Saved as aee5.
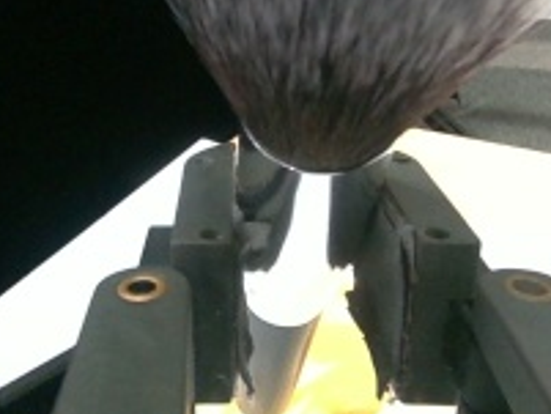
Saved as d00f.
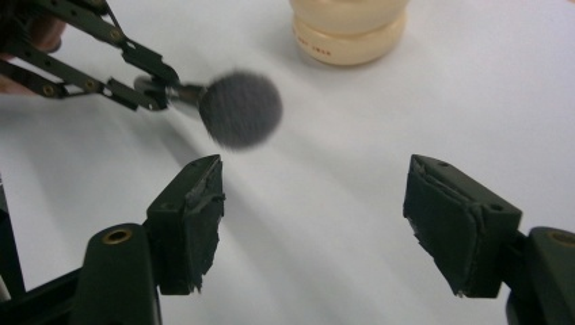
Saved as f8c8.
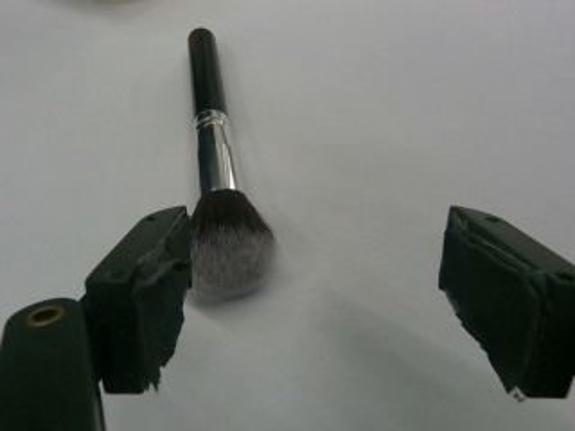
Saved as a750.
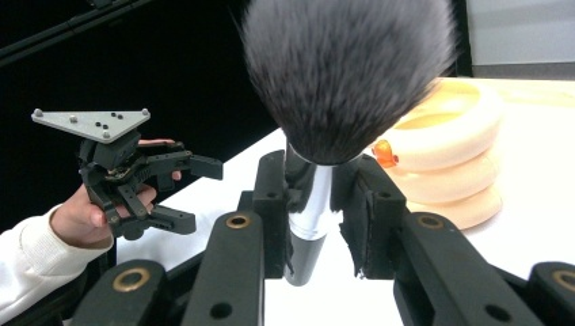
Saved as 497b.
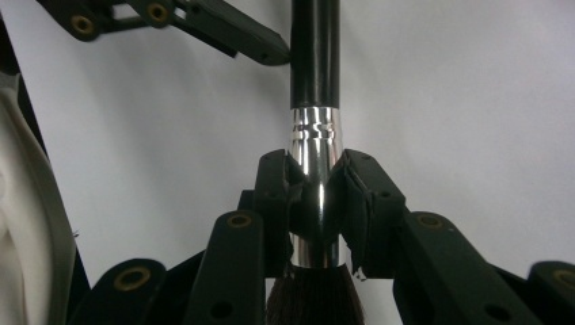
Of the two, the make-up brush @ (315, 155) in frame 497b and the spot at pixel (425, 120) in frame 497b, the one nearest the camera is the make-up brush @ (315, 155) in frame 497b.
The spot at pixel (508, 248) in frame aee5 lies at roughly 0.354 metres from the camera.
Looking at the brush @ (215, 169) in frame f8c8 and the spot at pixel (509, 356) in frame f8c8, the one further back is the brush @ (215, 169) in frame f8c8.
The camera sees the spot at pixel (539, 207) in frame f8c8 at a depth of 0.159 metres.
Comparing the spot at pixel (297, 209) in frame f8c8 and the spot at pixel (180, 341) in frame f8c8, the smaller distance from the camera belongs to the spot at pixel (180, 341) in frame f8c8.
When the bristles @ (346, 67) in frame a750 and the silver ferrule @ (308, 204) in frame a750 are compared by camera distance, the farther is the silver ferrule.
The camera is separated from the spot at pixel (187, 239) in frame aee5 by 0.076 metres.
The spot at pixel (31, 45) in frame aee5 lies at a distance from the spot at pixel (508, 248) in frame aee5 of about 0.982 metres.
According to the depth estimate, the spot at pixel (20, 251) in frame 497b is 0.167 metres from the camera.
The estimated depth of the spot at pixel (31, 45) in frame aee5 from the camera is 1.069 metres.
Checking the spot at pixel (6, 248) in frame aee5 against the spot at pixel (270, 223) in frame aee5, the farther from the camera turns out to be the spot at pixel (6, 248) in frame aee5.
